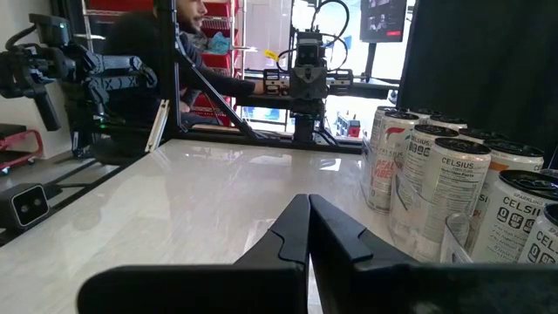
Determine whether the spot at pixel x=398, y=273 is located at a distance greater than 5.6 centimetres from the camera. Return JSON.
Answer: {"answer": false}
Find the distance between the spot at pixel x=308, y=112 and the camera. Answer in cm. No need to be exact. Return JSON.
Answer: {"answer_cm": 73}
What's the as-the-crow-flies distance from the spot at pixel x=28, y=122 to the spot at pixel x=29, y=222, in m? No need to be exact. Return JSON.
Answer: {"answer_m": 2.80}
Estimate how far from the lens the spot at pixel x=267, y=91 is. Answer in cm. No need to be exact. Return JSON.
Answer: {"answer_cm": 61}
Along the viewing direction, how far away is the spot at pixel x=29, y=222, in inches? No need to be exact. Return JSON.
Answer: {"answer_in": 14}
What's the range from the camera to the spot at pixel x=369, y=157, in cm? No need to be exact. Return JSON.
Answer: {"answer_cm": 48}
